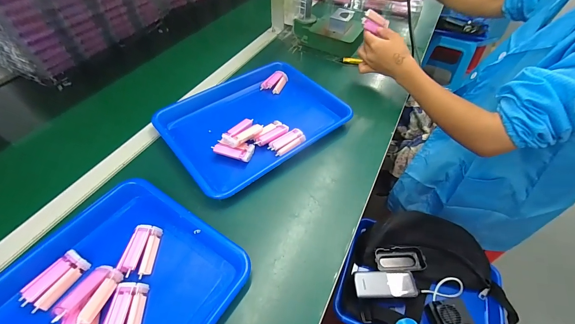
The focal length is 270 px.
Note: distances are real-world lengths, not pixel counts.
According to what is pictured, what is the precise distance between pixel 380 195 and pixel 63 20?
3.343 feet

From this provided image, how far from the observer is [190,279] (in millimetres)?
353

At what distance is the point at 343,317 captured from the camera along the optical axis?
541 mm

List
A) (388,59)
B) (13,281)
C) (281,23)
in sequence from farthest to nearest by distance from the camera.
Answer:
1. (281,23)
2. (388,59)
3. (13,281)

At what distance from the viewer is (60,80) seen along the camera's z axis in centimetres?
64.0

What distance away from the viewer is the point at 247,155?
463 millimetres

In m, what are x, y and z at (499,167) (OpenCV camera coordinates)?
(0.499, 0.013, 0.627)

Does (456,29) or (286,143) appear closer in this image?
(286,143)

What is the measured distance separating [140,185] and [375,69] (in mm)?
531

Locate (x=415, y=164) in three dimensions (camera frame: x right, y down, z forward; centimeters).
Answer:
(36.4, 0.7, 75.8)

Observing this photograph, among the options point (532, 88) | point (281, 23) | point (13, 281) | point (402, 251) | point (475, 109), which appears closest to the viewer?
point (13, 281)

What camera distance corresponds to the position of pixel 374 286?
21.82 inches

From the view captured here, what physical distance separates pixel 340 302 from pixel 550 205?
59.0 centimetres

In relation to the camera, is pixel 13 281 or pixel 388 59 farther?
pixel 388 59

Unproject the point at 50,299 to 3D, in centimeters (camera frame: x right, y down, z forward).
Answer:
(-28.9, 16.8, 32.6)

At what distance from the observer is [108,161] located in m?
0.47

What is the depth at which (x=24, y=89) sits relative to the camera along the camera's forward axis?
674mm

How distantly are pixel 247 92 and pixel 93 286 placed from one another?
17.42 inches

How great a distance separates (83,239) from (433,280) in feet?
2.22

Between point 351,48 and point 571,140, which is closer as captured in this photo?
point 571,140

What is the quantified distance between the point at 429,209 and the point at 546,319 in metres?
0.98

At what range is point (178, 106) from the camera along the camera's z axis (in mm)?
537

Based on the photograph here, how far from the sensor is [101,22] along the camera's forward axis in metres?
0.69
